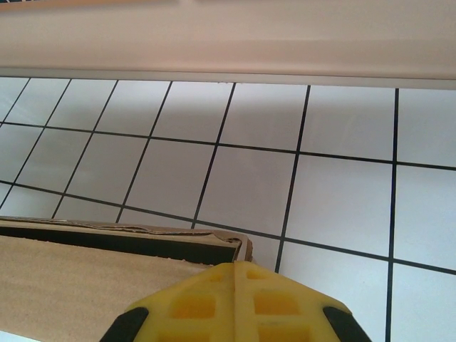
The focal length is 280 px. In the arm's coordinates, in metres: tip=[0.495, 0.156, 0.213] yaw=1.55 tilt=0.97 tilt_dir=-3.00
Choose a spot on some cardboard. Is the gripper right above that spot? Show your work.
Cardboard: pixel (64, 291)
Going straight down, the gripper lands at: (281, 307)
Error right in the picture ≈ -0.107 m
Error up in the picture ≈ 0.002 m
Picture right, in the arm's axes = (cos(yaw), sin(yaw)) = (cos(1.55), sin(1.55)) = (0.021, 1.000)
Picture up, in the arm's axes = (-sin(yaw), cos(yaw)) = (-1.000, 0.021)
Move = error right × picture right + error up × picture up = -0.107 × (0.021, 1.000) + 0.002 × (-1.000, 0.021) = (-0.004, -0.107) m
New position = tip + move = (0.495, 0.156) + (-0.004, -0.107) = (0.491, 0.049) m
Distance to move = √((-0.004)² + (-0.107)²) = 0.107 m
Lined up (within 0.02 m)? 0.107 ≥ 0.02, so no
